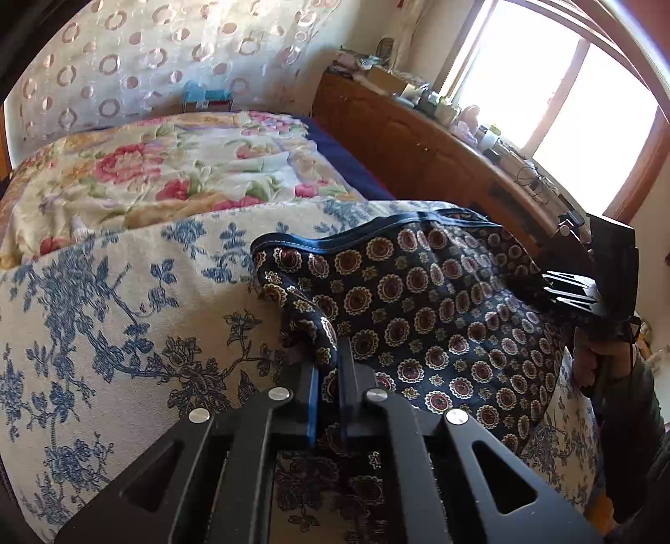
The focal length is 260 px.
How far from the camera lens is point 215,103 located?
46.14 inches

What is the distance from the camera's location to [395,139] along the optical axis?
1263 mm

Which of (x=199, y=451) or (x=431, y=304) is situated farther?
(x=431, y=304)

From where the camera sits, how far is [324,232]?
184 millimetres

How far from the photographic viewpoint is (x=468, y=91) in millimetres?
1150

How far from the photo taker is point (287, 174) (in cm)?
71.5

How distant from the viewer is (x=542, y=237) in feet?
2.679

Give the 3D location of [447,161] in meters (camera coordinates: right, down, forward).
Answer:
(0.582, -0.589, 1.077)

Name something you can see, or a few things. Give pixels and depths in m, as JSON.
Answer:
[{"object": "flowered quilt", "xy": [167, 168], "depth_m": 0.587}, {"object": "wooden cabinet", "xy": [418, 142], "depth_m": 1.158}, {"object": "blue-floral cover", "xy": [125, 313], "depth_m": 0.101}, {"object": "navy patterned garment", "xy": [418, 293], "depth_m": 0.153}]

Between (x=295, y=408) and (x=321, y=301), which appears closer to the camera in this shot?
(x=295, y=408)

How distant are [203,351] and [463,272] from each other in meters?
0.177

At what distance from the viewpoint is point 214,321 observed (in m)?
0.119

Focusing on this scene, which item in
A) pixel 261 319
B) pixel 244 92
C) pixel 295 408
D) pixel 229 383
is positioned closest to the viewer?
pixel 295 408

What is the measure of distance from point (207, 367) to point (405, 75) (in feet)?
6.125

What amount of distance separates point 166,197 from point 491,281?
0.659 metres

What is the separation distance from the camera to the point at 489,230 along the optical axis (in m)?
0.202

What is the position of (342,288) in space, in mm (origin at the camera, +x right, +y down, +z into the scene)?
(7, 4, 140)

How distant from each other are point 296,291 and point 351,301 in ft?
0.113
